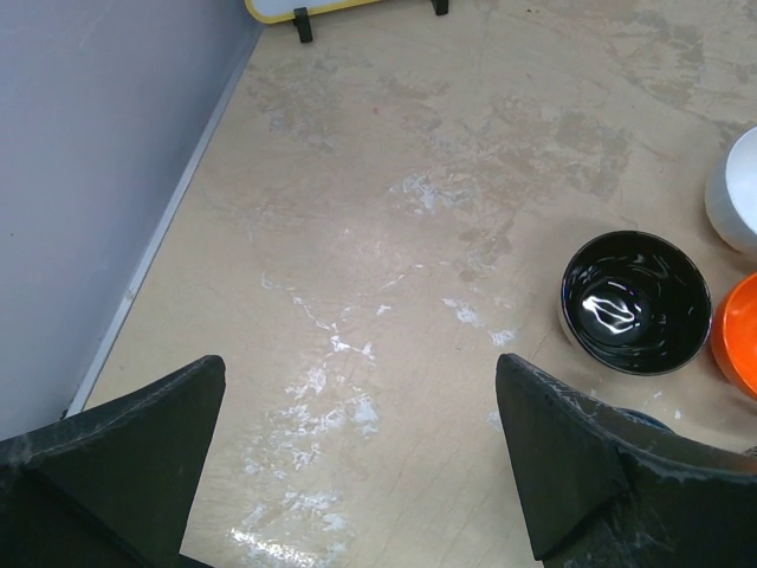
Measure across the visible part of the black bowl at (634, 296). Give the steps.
Physical span ≈ 11.1 cm
Edges: (581, 248), (691, 358)
Span in pixels = sqrt((691 - 581)^2 + (358 - 248)^2) = 156 px
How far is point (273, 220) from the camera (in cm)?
42.8
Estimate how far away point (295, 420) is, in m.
0.383
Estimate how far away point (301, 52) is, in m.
0.474
